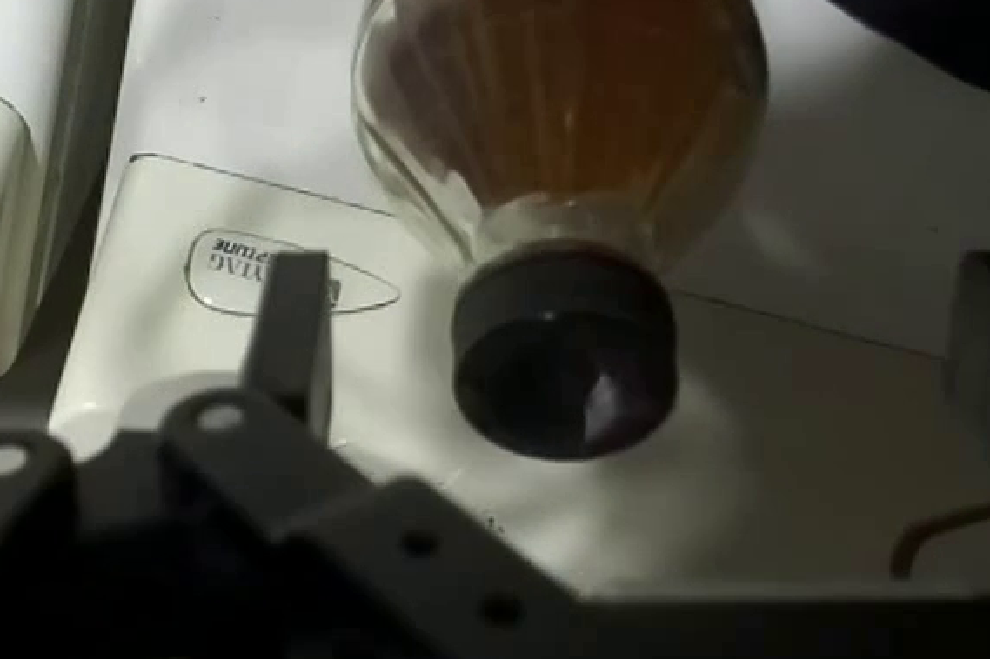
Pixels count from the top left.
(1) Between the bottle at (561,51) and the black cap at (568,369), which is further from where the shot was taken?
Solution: That would be the bottle.
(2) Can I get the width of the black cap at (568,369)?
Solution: Something like 3.0 centimeters.
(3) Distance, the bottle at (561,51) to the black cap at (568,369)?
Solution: About 5.6 centimeters, straight-line.
